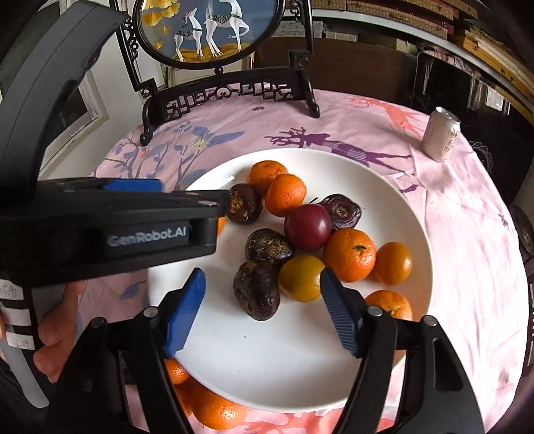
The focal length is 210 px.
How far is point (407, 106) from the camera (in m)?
0.713
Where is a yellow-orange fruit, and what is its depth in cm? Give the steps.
Pixel: (301, 277)
Endpoints: (297, 301), (304, 253)
Apparent size = √((304 − 297)² + (301 − 253)²) = 49 px
Real size ≈ 3.5 cm
Depth = focal length × real size ÷ apparent size = 210 × 3.5 ÷ 49 = 15.0 cm
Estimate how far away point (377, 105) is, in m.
0.399
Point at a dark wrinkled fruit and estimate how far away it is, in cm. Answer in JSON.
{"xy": [256, 289], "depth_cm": 13.3}
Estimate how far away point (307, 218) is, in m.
0.154
